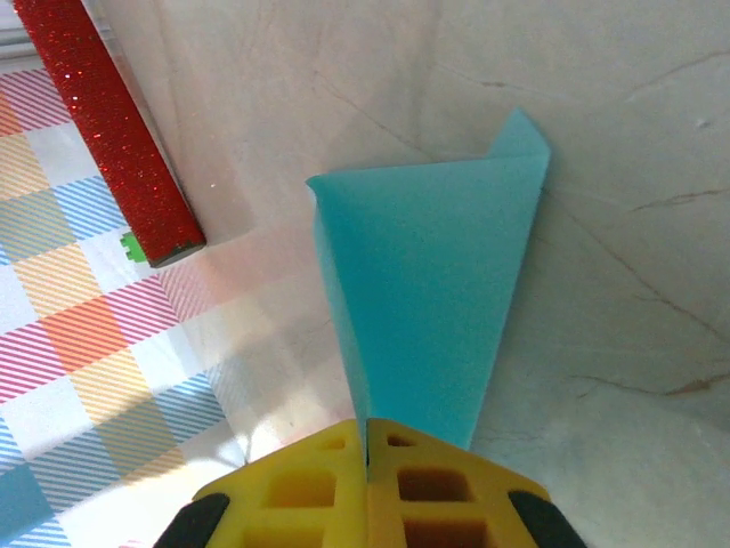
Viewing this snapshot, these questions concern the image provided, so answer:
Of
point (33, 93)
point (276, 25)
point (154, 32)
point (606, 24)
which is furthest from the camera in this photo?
point (33, 93)

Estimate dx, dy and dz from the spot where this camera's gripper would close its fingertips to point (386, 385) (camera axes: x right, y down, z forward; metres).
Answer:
(0.006, -0.005, 0.030)

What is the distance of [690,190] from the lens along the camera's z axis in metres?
0.06

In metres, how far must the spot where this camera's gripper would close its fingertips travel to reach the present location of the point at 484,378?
0.04

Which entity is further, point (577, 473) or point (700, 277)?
point (577, 473)

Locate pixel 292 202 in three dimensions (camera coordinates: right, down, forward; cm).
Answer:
(-2.5, -2.8, 17.0)

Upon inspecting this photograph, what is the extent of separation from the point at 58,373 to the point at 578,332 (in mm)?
740

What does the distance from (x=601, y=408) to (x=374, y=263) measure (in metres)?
0.06

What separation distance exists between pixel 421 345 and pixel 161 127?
0.25m

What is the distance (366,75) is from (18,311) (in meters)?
0.71

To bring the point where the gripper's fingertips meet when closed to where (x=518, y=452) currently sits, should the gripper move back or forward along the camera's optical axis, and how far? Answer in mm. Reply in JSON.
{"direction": "forward", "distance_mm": 26}

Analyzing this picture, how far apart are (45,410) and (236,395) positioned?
34.9 centimetres

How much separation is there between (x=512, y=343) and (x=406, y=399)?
0.04 m

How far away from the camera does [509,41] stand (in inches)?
2.94

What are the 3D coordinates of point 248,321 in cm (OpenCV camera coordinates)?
(-7.6, 3.1, 30.3)

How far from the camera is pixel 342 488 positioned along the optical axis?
0.214ft

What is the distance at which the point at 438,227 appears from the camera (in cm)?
9.8

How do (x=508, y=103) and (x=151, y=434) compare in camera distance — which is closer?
(x=508, y=103)

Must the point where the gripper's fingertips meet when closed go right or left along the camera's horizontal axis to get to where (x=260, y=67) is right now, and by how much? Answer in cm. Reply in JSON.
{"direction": "left", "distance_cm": 3.4}

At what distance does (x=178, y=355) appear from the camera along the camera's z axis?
0.72m

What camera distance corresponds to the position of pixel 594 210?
0.245 ft

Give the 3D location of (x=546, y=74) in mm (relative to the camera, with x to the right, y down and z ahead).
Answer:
(30, -32, 72)

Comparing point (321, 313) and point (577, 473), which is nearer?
point (577, 473)

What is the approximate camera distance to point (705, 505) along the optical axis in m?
0.08

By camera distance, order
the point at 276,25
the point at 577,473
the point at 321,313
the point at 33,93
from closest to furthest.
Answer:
the point at 577,473
the point at 276,25
the point at 321,313
the point at 33,93

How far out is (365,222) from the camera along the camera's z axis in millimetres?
113

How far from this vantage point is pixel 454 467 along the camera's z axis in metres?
0.07
